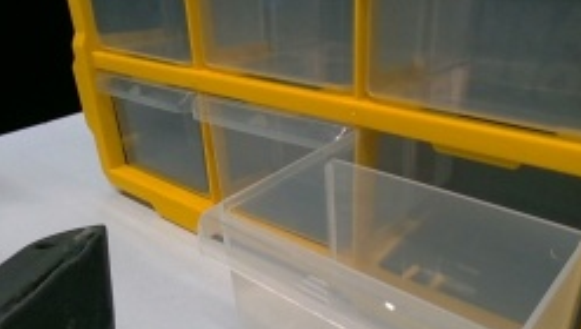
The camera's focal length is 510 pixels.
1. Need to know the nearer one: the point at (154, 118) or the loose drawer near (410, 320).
The loose drawer near (410, 320)
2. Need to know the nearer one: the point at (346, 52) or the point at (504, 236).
The point at (504, 236)
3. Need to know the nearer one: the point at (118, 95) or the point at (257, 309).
The point at (257, 309)
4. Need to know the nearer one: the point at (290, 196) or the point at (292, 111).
The point at (290, 196)
